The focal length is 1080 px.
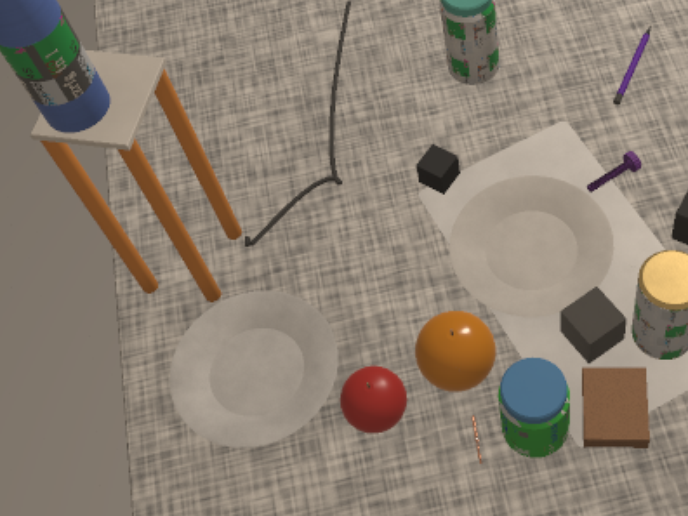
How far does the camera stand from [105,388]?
87.70 inches

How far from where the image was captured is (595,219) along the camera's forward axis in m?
1.187

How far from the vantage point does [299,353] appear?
118.0 cm

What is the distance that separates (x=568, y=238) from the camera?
3.914 ft

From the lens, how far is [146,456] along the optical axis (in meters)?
1.156

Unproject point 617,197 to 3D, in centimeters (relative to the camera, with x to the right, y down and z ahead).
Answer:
(31.2, -6.9, 121.4)

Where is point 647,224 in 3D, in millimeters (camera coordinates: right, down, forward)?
(340, -37, 1190)

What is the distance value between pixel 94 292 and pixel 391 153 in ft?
3.981

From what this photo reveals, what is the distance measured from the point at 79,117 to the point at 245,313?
320 mm

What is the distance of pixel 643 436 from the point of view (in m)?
1.048

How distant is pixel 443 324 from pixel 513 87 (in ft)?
1.227

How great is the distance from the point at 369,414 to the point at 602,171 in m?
0.405

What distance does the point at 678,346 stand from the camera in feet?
3.533

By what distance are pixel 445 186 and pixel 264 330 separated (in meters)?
0.264

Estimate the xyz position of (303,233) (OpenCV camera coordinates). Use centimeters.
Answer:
(-4.6, -2.8, 126.2)

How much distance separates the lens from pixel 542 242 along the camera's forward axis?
119.7 cm

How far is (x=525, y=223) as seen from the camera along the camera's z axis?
121.3 cm
